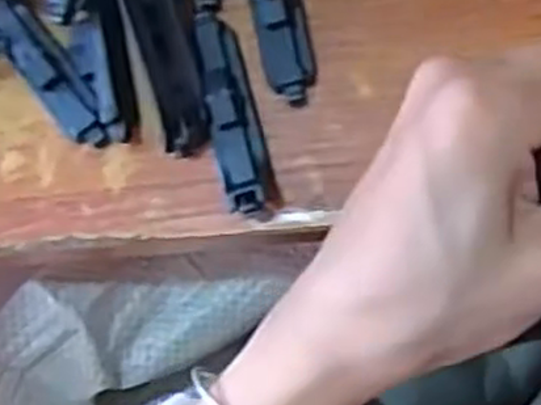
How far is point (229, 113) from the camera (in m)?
0.311
